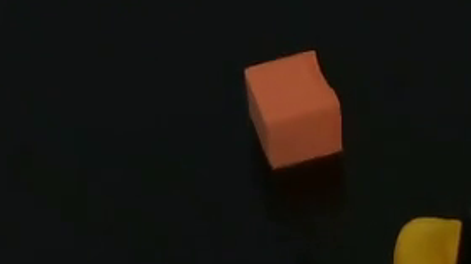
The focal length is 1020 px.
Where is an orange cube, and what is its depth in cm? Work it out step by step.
Location: (293, 100)
Edge pixels: (281, 60), (308, 160)
Size in pixels = √((308 − 281)² + (160 − 60)²) = 104 px
True size ≈ 5.3 cm
Distance from the camera = focal length × true size / size in pixels = 1020 × 5.3 / 104 = 52.0 cm
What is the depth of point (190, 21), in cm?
60.5
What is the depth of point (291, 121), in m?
0.50
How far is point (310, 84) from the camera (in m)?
0.51
